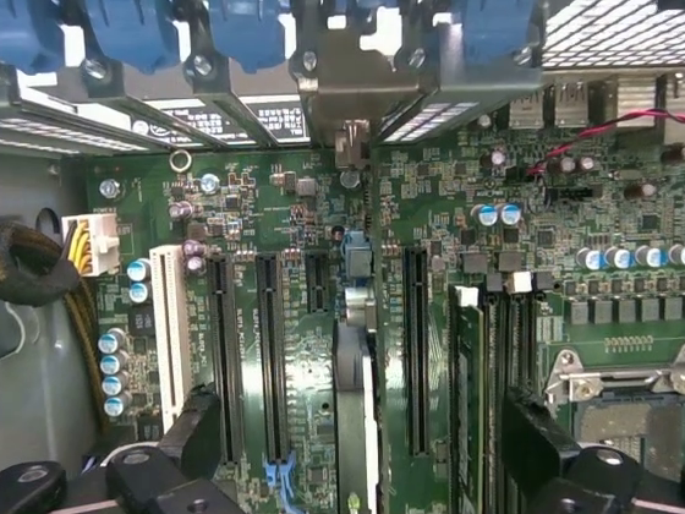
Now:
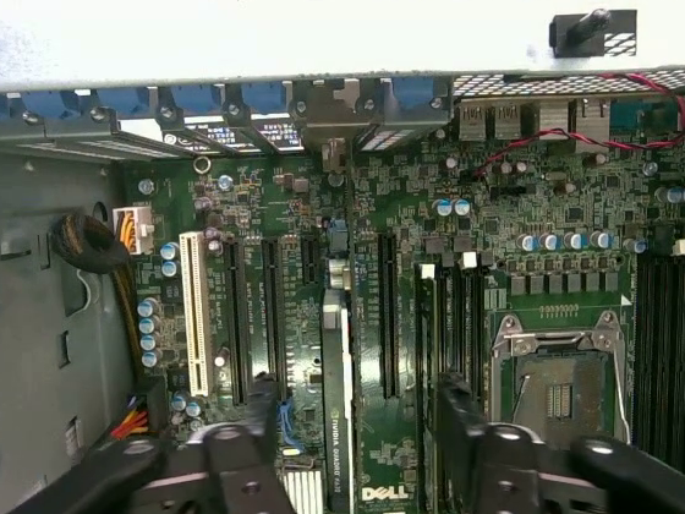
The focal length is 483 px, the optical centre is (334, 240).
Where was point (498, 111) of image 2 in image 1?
[559, 92]
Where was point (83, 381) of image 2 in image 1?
[18, 446]
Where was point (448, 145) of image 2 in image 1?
[491, 135]
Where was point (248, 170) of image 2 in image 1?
[239, 168]
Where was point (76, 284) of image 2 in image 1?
[6, 319]
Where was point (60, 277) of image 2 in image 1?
out of view
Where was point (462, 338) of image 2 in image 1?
[508, 378]
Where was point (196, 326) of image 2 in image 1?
[172, 363]
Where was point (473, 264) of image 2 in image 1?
[527, 288]
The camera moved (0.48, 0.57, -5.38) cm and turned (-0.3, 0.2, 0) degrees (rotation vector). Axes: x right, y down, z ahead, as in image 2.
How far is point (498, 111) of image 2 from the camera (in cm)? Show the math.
Same point in image 1: (559, 92)
Lens distortion: small
With the camera's turn undone = (559, 92) rotated by (0.3, -0.2, 0) degrees = (557, 89)
Shift in x = 557 - 498 = 59 px
Pixels from centre = 557 - 334 = 223 px
Depth = (focal length * move right - pixels from centre * move ahead) / shift = (483 * 0.48 - 223 * (-5.38)) / 59 = (231.84 - (-1199.74)) / 59 = 1431.58 / 59 = 24.3 cm
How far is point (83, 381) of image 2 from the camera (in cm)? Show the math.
Same point in image 1: (18, 446)
Lens distortion: small
With the camera's turn undone = (18, 446) rotated by (0.3, -0.2, 0) degrees = (16, 443)
Shift in x = 16 - 83 = -67 px
Pixels from centre = 16 - 334 = -318 px
Depth = (focal length * move right - pixels from centre * move ahead) / shift = (483 * 0.48 - (-318) * (-5.38)) / (-67) = (231.84 - 1710.84) / (-67) = -1479 / (-67) = 22.1 cm
